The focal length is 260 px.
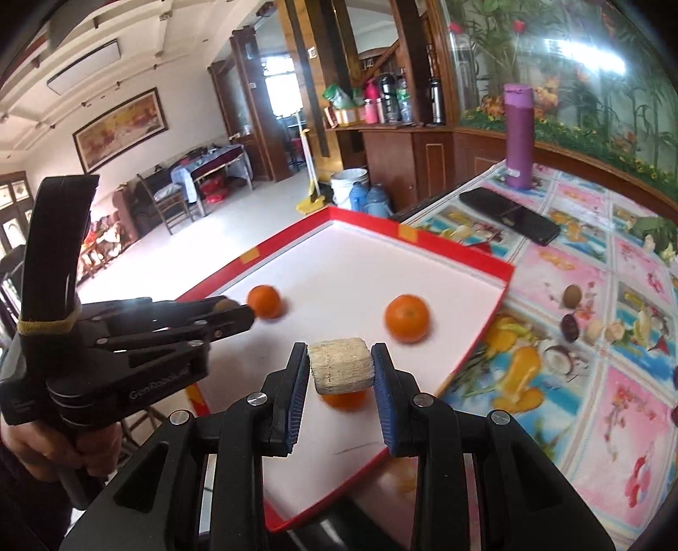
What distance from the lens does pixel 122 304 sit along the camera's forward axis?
14.0 cm

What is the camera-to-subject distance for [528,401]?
138mm

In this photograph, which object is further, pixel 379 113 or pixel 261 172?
pixel 261 172

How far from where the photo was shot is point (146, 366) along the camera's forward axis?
0.277ft

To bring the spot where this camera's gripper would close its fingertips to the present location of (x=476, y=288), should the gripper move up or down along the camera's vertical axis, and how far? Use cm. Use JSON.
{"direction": "up", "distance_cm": 3.1}

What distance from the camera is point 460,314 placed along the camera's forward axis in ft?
0.654

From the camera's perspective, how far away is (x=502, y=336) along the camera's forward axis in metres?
0.188

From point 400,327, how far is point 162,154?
202.91 inches

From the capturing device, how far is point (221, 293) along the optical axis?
29.3 centimetres

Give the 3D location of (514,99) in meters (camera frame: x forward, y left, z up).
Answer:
(0.301, -0.324, 0.334)

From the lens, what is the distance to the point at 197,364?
0.108 metres

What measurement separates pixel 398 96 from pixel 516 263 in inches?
66.04

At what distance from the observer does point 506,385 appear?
154 mm

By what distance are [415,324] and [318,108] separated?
2212 mm

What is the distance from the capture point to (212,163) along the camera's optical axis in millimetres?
2899

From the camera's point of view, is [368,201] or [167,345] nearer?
[167,345]

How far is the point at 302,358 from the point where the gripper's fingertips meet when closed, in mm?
29

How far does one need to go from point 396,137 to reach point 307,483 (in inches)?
63.51

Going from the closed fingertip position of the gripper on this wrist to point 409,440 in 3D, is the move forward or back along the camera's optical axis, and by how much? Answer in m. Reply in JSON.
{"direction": "back", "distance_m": 0.066}

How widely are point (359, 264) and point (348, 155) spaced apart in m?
2.000

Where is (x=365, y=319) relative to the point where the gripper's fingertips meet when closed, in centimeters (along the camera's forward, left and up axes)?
(8.7, -2.3, 0.6)

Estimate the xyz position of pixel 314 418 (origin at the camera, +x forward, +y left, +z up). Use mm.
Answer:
(157, 15, -90)

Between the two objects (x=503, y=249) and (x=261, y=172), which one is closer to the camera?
(x=503, y=249)

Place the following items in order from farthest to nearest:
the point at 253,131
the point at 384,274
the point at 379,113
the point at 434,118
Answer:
the point at 253,131 > the point at 379,113 > the point at 434,118 > the point at 384,274

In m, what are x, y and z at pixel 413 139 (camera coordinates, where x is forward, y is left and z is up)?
(1.275, -0.436, 0.814)

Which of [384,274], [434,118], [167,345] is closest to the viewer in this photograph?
[167,345]

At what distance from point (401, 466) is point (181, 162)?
16.305 ft
